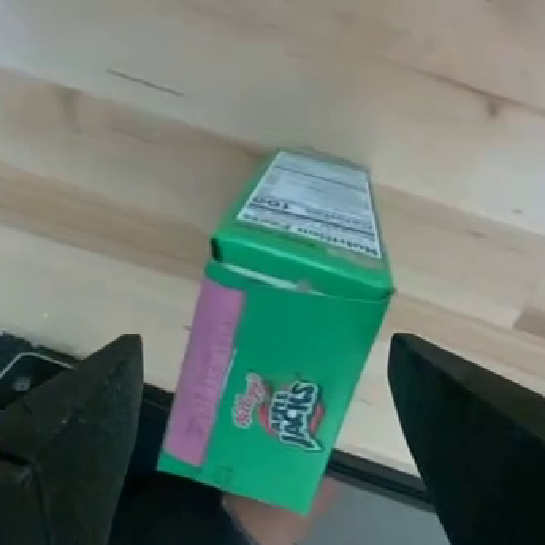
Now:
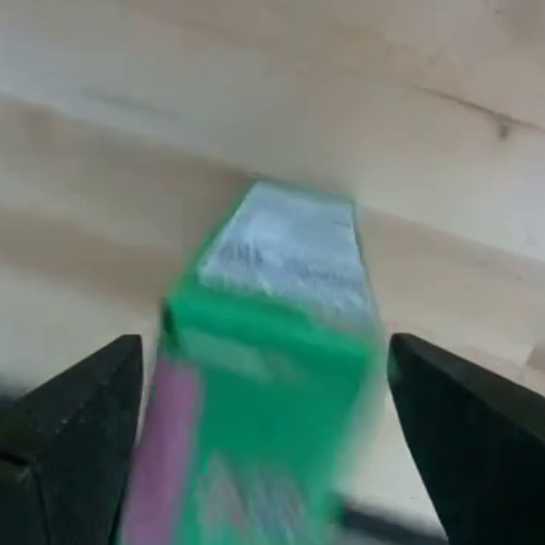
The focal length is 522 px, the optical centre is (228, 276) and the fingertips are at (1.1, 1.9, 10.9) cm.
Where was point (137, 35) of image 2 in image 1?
[154, 22]
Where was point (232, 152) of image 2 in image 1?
[247, 130]
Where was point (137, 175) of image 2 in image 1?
[157, 151]
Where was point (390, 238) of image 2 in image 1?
[398, 209]
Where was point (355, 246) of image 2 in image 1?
[371, 208]
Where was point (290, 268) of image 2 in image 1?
[316, 219]
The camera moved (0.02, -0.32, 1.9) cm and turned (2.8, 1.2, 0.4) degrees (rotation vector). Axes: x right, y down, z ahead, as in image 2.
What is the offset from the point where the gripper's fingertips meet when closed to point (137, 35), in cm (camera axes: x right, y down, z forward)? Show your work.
Same point in image 1: (154, 22)
Lens distortion: small, but the parallax is too slight for a reliable depth
Estimated depth ≈ 19.3 cm
Right of the camera = (x - centre x) × depth / focal length = (137 - 228) × 19.3 / 522 = -3.4 cm
Down from the camera = (y - centre y) × depth / focal length = (35 - 276) × 19.3 / 522 = -8.9 cm
Offset = (right, down, depth) - fingertips = (-3.4, -8.9, 19.3) - (1.1, 1.9, 10.9) = (-4.5, -10.8, 8.4) cm
If I closed now, would that point be between the fingertips? no
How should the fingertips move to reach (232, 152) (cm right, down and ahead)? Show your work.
Same point in image 1: (247, 130)
Lens distortion: small
With the camera's turn undone = (247, 130) rotated by (-2.8, -1.2, -0.4) degrees = (235, 157)
Disparity in y = 157 - 152 = 5 px, too small to triangulate
Estimated depth ≈ 20.2 cm
Right of the camera = (x - centre x) × depth / focal length = (232 - 228) × 20.2 / 522 = 0.2 cm
Down from the camera = (y - centre y) × depth / focal length = (152 - 276) × 20.2 / 522 = -4.8 cm
Offset = (right, down, depth) - fingertips = (0.2, -4.8, 20.2) - (1.1, 1.9, 10.9) = (-0.9, -6.7, 9.3) cm
If I closed now, would that point be between the fingertips? no
